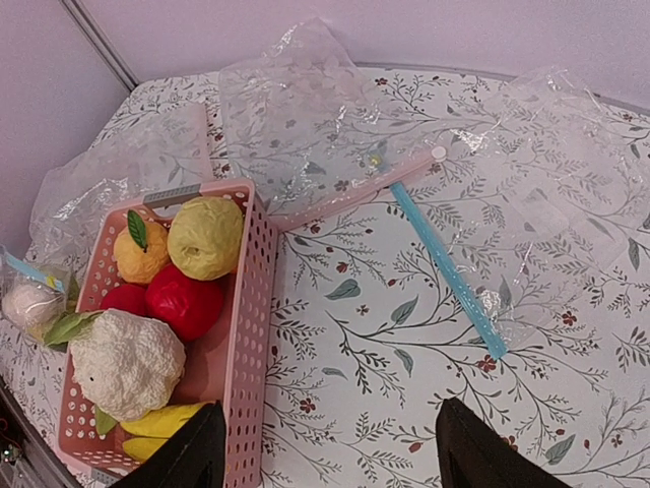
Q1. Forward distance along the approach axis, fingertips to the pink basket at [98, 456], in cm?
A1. 7.3 cm

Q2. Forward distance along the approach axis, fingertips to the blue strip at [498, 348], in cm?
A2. 13.9 cm

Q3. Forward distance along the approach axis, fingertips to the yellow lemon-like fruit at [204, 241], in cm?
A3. 17.3 cm

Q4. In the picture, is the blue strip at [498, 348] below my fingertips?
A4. no

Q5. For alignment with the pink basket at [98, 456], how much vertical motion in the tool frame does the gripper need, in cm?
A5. 21.5 cm down

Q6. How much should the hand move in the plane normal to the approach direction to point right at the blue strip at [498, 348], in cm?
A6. 14.8 cm to the right, 10.9 cm down

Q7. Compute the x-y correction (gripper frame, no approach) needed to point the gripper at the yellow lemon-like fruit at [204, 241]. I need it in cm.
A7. 9.5 cm to the left, 2.2 cm down

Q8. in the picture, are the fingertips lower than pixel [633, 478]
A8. no

